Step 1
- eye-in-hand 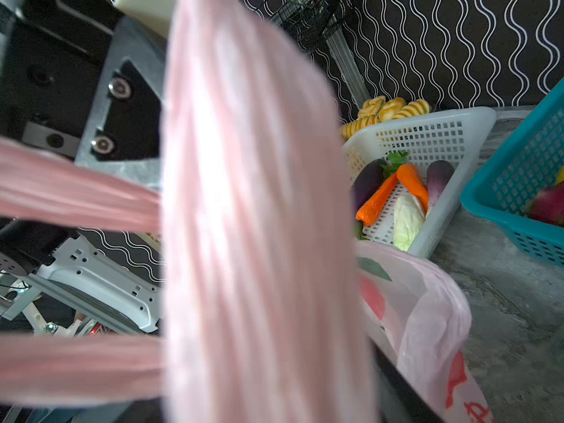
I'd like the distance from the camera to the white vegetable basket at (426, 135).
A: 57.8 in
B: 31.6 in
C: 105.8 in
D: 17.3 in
D
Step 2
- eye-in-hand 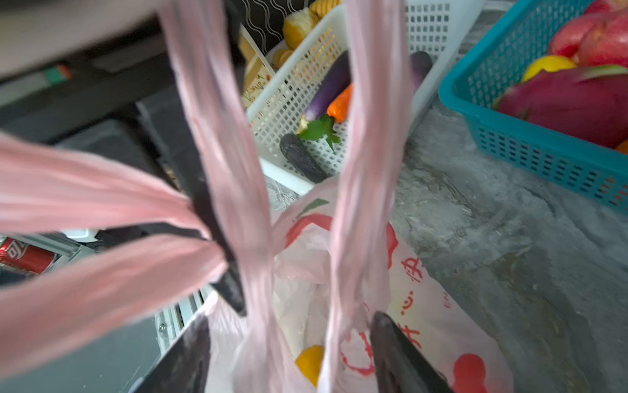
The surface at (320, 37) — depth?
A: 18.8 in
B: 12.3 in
A
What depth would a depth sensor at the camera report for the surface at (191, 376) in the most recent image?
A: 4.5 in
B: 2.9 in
B
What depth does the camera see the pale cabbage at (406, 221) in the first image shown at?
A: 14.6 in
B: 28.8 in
A
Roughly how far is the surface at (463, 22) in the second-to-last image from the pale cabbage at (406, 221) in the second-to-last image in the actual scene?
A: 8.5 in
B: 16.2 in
B
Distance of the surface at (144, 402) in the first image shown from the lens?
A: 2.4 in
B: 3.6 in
A
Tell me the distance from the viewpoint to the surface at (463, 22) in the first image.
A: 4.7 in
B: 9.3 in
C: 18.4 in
C
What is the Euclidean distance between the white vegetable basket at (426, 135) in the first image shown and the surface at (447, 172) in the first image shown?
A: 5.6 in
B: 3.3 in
B
